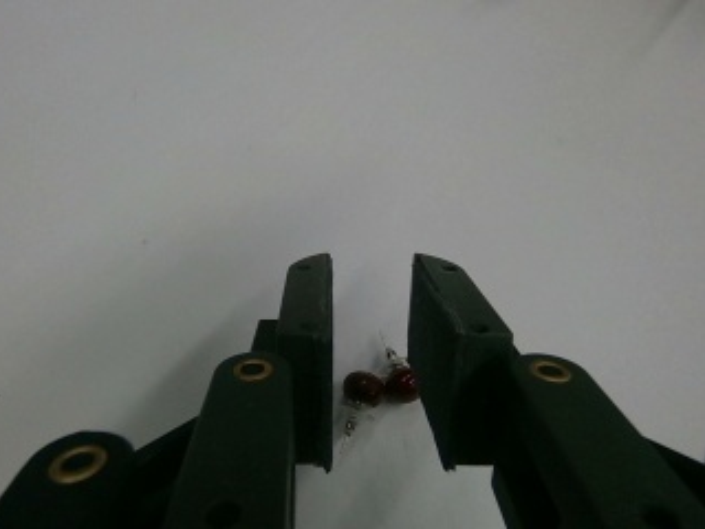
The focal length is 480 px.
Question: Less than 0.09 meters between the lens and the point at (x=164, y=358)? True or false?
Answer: False

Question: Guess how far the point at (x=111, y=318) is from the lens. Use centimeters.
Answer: The camera is 13.7 centimeters from the point at (x=111, y=318).

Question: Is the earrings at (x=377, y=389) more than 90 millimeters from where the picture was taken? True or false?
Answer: True

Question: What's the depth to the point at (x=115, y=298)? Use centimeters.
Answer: I'd say 14.1 centimeters.

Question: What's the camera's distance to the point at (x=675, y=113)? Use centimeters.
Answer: Maybe 22.6 centimeters.

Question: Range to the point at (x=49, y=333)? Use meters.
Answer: It's 0.132 meters away.

